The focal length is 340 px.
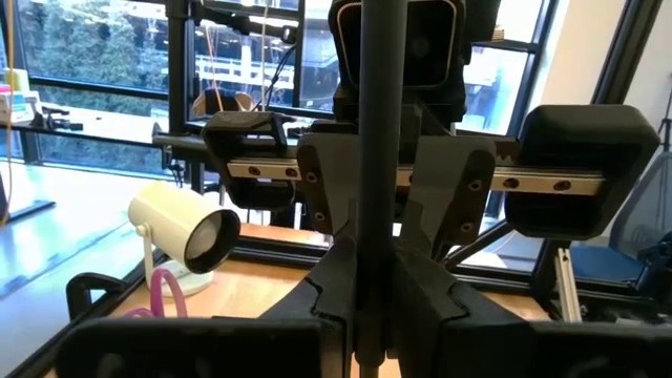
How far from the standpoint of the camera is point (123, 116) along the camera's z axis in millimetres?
2238

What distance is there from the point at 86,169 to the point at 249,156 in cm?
389.5

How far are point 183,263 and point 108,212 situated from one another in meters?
2.686

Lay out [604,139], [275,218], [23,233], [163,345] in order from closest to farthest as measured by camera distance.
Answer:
[163,345] < [604,139] < [275,218] < [23,233]

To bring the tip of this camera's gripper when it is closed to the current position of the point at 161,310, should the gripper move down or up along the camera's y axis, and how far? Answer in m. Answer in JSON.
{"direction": "down", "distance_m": 0.139}

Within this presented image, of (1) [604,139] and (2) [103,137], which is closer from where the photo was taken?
(1) [604,139]

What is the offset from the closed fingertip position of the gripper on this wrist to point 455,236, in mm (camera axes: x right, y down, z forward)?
(36, -2, 25)

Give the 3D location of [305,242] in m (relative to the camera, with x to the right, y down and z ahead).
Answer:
(-0.075, 0.107, 0.751)

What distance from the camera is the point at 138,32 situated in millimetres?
2822

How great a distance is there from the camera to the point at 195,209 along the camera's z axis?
50.8 cm

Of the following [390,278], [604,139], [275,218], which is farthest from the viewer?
[275,218]

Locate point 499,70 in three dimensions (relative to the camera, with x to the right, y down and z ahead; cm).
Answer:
(143.9, -109.9, 303.2)

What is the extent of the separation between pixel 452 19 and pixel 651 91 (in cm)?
339.8

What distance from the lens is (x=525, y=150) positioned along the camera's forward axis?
144mm

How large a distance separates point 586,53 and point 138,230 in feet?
10.929

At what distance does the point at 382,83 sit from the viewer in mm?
76

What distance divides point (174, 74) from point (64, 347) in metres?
1.128

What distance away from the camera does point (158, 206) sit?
0.519 metres

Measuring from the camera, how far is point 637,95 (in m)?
2.537

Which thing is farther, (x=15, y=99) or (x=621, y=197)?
(x=15, y=99)

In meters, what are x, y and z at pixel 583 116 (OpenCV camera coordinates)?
(0.097, -0.031, 0.134)

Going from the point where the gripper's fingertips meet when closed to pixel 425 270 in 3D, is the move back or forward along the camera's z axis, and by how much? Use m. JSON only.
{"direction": "back", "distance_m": 0.031}

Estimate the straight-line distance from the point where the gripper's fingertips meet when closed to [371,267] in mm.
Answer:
19

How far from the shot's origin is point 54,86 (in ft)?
9.711

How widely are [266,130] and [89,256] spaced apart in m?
2.482

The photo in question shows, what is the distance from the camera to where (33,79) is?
115.70 inches
